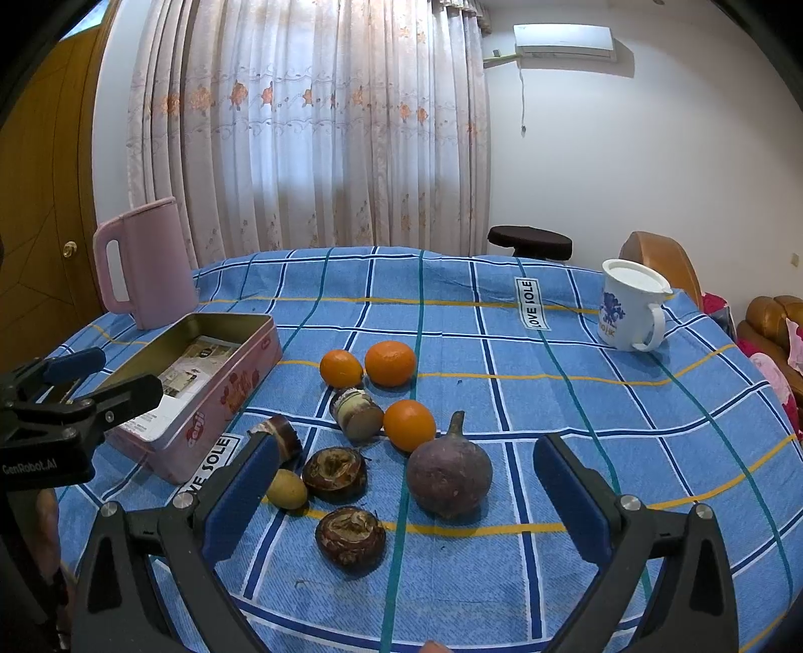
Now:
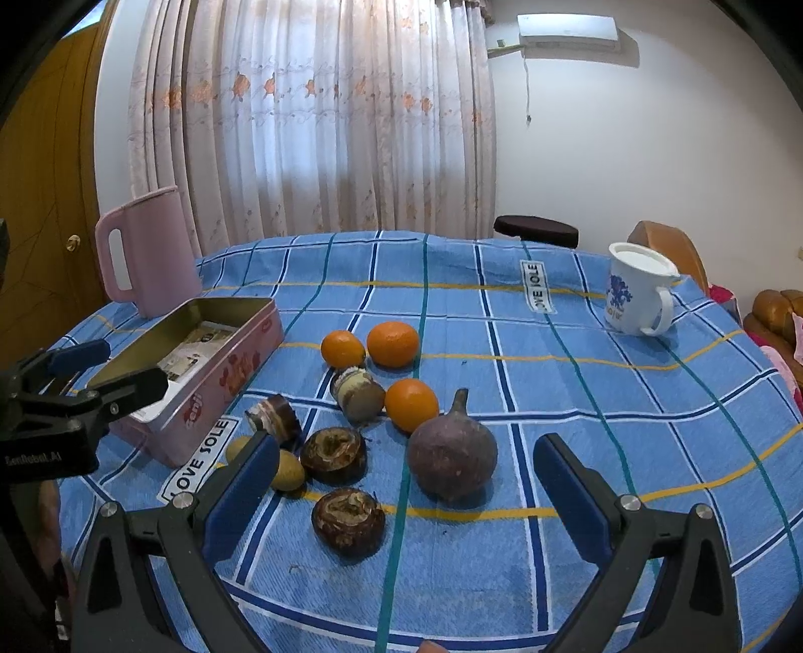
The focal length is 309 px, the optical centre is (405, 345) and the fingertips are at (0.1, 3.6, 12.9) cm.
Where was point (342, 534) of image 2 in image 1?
[345, 551]
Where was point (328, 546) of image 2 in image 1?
[332, 562]
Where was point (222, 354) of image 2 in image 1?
[222, 373]
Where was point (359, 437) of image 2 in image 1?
[359, 457]
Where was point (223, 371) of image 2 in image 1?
[224, 390]
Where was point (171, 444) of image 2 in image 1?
[174, 462]
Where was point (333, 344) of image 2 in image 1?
[332, 364]
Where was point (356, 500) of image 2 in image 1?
[358, 519]
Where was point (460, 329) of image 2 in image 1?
[455, 347]
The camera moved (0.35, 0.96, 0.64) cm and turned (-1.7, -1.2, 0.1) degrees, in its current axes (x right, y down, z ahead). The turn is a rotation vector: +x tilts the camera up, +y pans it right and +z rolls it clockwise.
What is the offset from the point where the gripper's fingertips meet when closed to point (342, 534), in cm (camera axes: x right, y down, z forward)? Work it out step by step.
Match in image 1: (345, 551)
Lens distortion: significant, but it mostly cancels in the depth
With the camera's turn undone = (345, 551) rotated by (1.7, 1.2, -0.1) degrees = (353, 537)
Parallax in x = 353 - 342 = 11 px
Pixels from centre = 353 - 405 = -52 px
Depth = (focal length * move right - pixels from centre * move ahead) / parallax = (309 * 0.35 - (-52) * 0.64) / 11 = (108.15 - (-33.28)) / 11 = 141.43 / 11 = 12.9 cm
Right of the camera: about -3.1 cm
Down from the camera: about 9.3 cm
Offset = (right, down, depth) - fingertips = (-3.1, 9.3, 12.9) - (0.1, 3.6, 12.9) = (-3.2, 5.7, 0.0) cm
Between the fingers? no
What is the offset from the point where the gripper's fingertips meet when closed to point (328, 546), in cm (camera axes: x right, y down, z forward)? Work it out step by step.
Match in image 1: (332, 562)
Lens distortion: too large to triangulate
Depth: about 12.9 cm
Right of the camera: about -3.9 cm
Down from the camera: about 10.1 cm
Offset = (right, down, depth) - fingertips = (-3.9, 10.1, 12.9) - (0.1, 3.6, 12.9) = (-4.0, 6.5, 0.0) cm
Between the fingers? no
